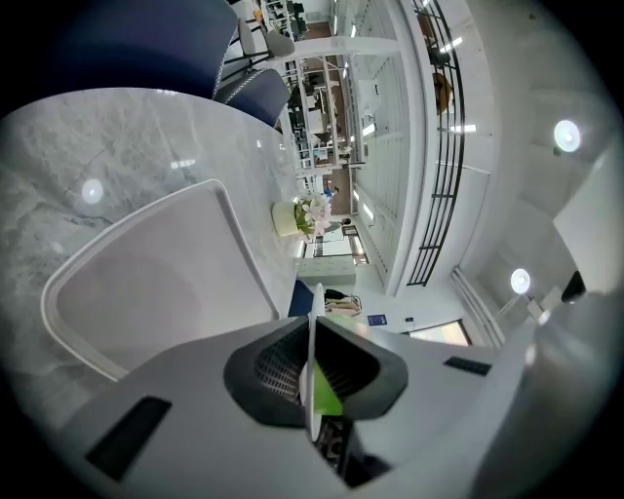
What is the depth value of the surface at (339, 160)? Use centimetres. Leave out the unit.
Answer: 235
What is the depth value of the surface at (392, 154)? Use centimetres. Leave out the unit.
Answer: 293
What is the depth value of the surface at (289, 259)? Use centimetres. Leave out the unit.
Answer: 65
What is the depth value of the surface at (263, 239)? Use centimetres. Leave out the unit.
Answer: 42
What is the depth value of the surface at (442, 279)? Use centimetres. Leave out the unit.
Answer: 363
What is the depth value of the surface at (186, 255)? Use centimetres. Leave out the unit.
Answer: 16
